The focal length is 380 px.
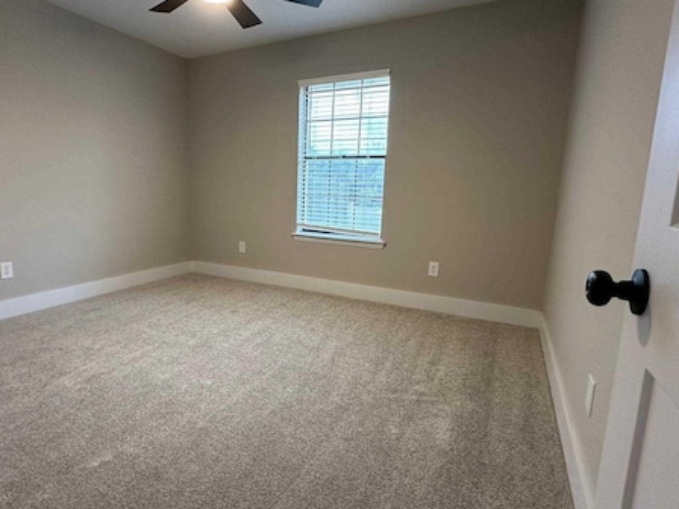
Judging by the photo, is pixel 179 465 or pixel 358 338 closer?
pixel 179 465

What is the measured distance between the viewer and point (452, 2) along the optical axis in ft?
9.73

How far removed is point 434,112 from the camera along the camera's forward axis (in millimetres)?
3252

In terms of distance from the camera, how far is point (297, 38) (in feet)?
11.8

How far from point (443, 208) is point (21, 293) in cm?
354

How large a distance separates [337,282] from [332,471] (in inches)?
94.2

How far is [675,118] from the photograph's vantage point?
597 millimetres

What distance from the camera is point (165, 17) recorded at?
3024mm

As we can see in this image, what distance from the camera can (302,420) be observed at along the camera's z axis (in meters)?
1.76

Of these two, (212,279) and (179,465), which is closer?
(179,465)

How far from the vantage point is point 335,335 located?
9.12 feet

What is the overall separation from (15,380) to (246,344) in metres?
1.28

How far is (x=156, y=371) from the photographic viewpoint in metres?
2.08

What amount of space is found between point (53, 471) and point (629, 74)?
248 centimetres

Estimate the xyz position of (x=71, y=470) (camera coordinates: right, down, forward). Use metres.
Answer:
(-1.00, 0.81, 1.33)

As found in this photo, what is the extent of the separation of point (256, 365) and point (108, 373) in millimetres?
831

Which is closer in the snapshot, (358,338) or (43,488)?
(43,488)

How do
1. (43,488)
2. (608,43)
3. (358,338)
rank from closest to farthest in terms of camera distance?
(43,488), (608,43), (358,338)

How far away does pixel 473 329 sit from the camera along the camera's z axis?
3071mm

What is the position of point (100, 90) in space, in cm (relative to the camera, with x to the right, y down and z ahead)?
(-218, -149, 322)

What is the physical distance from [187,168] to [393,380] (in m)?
3.42

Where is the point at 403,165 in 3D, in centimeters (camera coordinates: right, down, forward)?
(53, -77, 341)

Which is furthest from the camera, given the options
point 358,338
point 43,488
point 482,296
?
point 482,296
